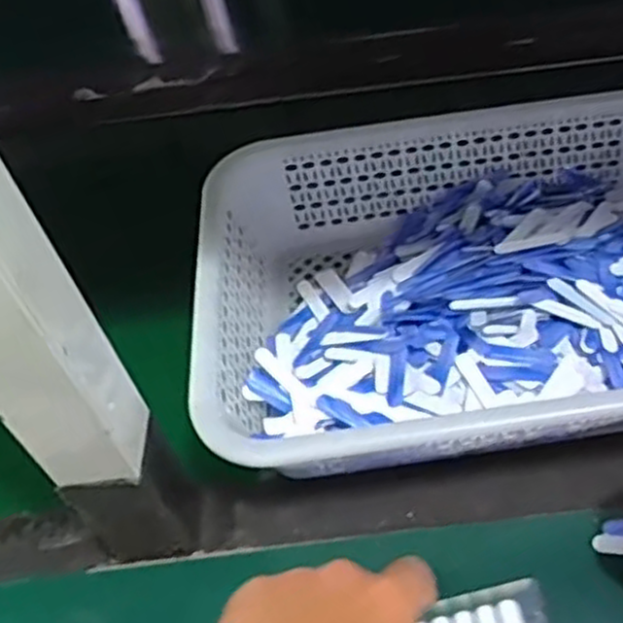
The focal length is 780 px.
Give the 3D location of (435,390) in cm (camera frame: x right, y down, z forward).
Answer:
(7.9, 5.0, 48.6)

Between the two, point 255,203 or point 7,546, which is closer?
point 7,546

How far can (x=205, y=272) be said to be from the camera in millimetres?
503

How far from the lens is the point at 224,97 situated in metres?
0.786

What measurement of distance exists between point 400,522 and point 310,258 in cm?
23.4

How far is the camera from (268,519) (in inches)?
18.54

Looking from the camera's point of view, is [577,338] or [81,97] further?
[81,97]

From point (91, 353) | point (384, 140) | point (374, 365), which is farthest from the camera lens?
point (384, 140)

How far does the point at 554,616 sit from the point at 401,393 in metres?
0.159

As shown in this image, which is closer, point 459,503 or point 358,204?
point 459,503

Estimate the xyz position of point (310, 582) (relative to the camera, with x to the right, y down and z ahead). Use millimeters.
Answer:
(0, 120, 346)

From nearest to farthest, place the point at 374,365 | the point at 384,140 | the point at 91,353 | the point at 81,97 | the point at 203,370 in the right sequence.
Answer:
the point at 91,353, the point at 203,370, the point at 374,365, the point at 384,140, the point at 81,97

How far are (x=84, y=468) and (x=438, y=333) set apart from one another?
9.18 inches

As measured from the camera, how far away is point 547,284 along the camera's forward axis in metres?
0.496

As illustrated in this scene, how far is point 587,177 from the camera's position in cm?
58.4

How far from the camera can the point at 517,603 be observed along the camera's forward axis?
0.401m

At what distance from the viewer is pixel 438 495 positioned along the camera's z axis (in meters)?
0.461

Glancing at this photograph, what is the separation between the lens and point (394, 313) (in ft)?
1.759

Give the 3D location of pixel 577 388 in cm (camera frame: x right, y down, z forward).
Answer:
(16.1, 4.7, 45.5)

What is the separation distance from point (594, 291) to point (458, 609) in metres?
0.216

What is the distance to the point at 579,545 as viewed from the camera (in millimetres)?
422

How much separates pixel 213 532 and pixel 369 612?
0.168 meters
